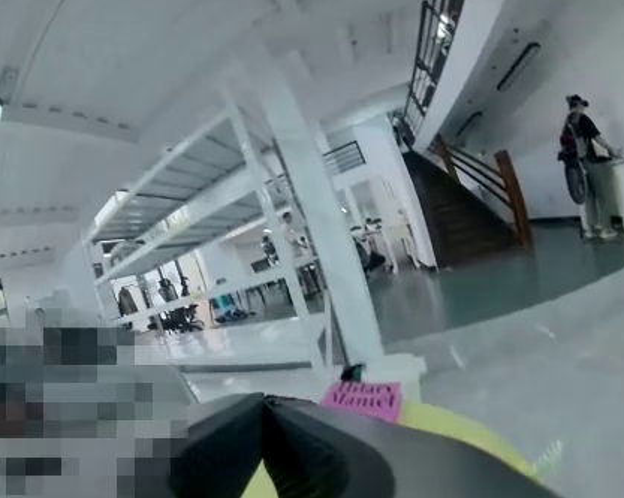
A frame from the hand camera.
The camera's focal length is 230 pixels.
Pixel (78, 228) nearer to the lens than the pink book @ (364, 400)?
No
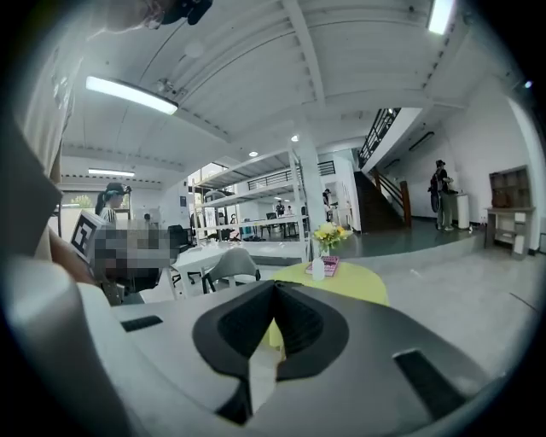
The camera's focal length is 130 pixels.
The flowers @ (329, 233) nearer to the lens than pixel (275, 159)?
Yes
